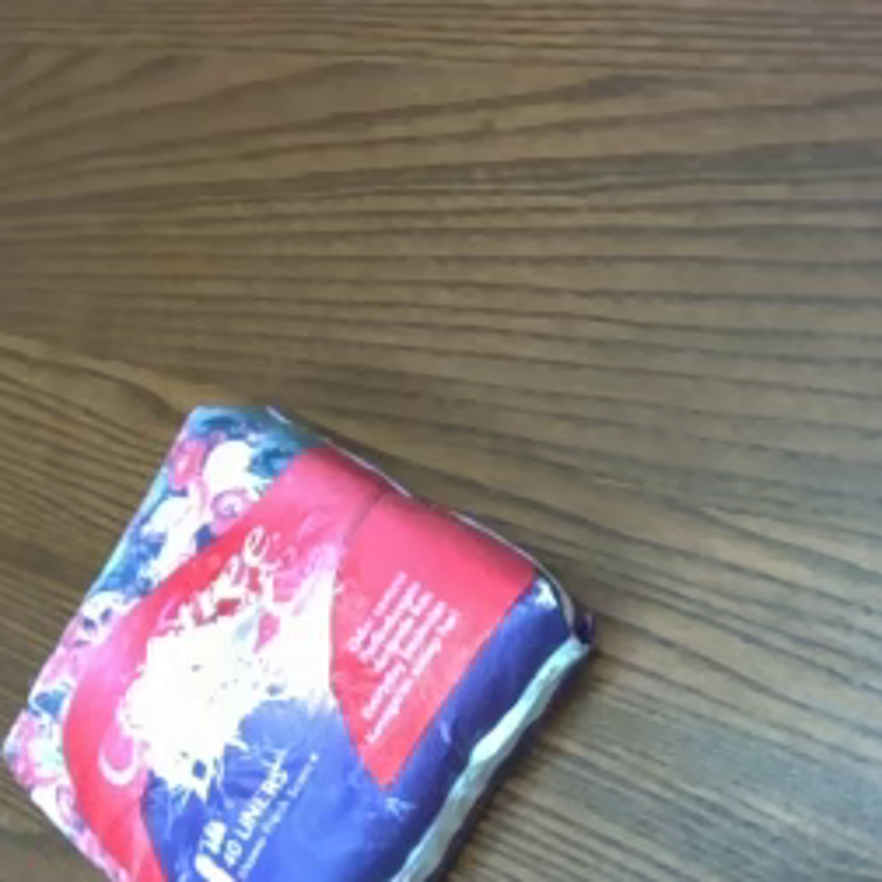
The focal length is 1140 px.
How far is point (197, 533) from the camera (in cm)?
30.9
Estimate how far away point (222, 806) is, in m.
0.292
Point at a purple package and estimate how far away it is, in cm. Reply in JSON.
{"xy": [320, 652], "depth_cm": 28.4}
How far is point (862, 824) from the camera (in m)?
0.271
